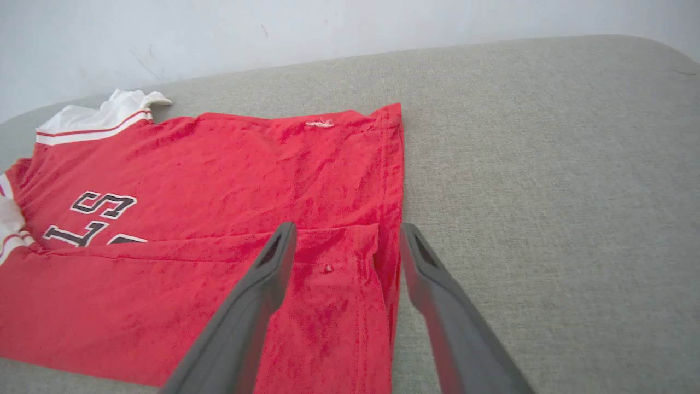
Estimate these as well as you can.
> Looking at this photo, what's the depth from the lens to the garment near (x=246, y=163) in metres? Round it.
0.24
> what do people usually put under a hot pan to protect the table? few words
A trivet or heat-proof mat
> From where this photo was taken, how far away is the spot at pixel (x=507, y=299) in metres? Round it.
0.16
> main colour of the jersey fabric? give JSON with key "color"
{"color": "red"}
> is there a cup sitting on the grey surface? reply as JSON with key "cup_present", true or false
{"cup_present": false}
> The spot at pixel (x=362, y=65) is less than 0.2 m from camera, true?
No
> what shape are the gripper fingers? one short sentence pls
They are long and narrow, tapering toward rounded tips.
